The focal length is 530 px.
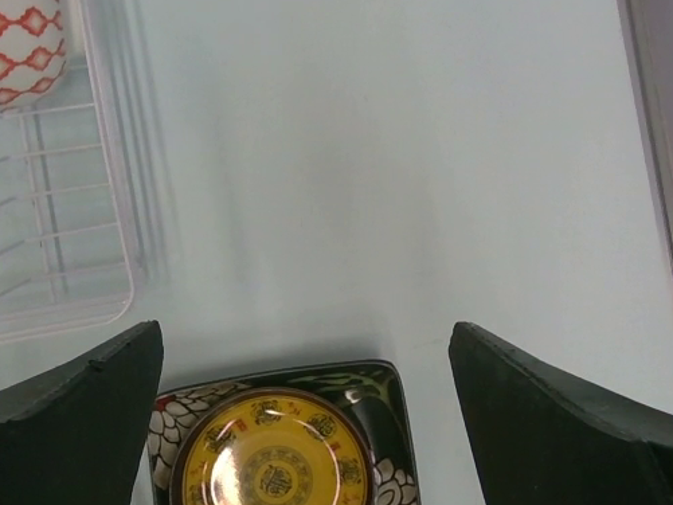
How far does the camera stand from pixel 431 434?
1.384ft

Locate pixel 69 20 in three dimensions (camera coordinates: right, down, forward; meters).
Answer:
(-0.160, -0.139, 0.312)

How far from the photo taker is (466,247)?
0.435 metres

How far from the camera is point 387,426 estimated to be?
39.2 centimetres

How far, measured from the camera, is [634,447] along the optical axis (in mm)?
68

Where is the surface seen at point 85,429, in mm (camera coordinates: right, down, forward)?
(-48, 34, 97)

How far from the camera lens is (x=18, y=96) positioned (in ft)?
1.028

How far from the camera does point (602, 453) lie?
2.96 inches

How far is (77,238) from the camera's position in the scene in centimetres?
39.2

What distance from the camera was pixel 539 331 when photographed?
0.440 meters

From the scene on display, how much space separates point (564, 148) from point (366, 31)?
19.0 centimetres

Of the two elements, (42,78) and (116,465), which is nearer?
(116,465)

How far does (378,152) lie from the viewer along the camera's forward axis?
42.8cm

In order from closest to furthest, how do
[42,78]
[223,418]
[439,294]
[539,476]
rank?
[539,476], [42,78], [223,418], [439,294]

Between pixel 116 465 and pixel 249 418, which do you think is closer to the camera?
pixel 116 465

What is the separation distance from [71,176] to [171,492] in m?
0.246

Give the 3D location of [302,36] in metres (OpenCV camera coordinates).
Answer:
(-0.027, -0.171, 0.424)

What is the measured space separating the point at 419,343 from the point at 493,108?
0.658 feet

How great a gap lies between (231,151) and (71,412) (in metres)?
0.339

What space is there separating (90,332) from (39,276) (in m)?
0.057

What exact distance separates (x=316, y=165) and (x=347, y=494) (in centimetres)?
25.3

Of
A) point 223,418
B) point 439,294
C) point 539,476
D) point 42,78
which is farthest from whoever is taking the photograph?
point 439,294

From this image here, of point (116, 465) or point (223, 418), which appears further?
point (223, 418)
